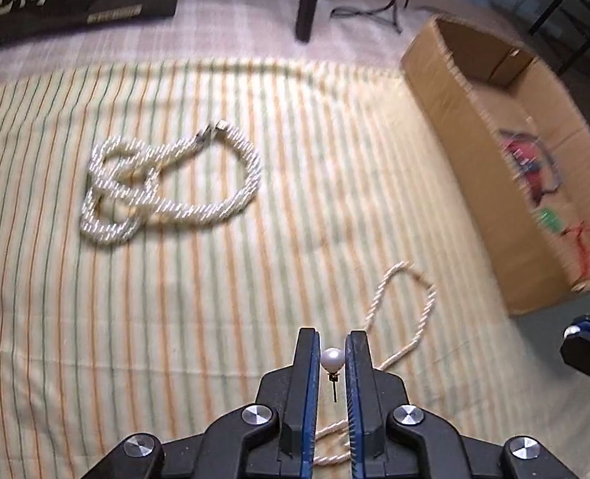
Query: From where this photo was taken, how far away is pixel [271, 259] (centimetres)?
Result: 20.8 centimetres
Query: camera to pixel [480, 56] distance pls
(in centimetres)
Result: 33.0 centimetres
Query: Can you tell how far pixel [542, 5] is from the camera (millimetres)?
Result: 1561 millimetres
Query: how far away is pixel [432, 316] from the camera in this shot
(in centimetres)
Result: 22.0 centimetres
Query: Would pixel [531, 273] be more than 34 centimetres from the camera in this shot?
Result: no
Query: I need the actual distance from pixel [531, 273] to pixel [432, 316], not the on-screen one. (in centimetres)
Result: 7.3 centimetres
